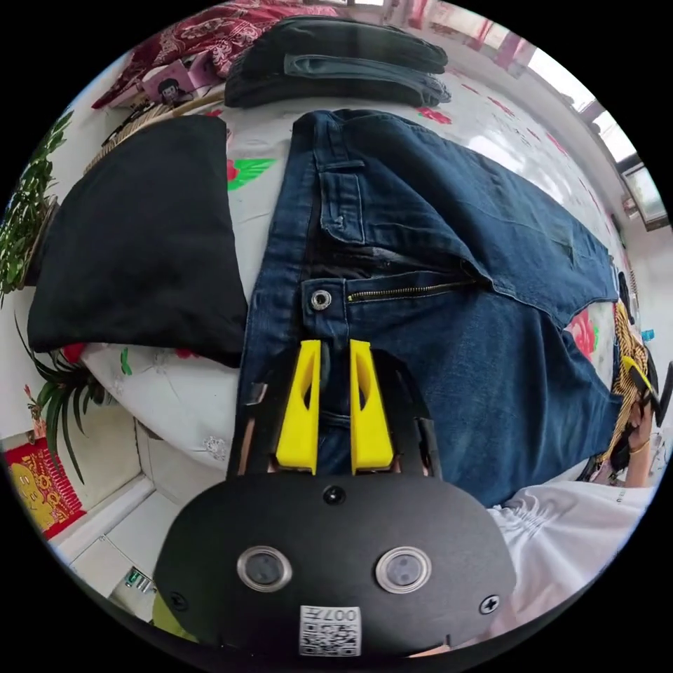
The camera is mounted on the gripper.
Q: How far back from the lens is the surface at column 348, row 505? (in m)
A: 0.043 m
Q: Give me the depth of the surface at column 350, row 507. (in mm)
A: 42 mm
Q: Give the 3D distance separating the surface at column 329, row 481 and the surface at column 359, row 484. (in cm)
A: 0.9 cm
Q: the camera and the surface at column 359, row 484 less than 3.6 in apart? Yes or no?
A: yes
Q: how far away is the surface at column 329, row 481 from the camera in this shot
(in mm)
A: 49 mm
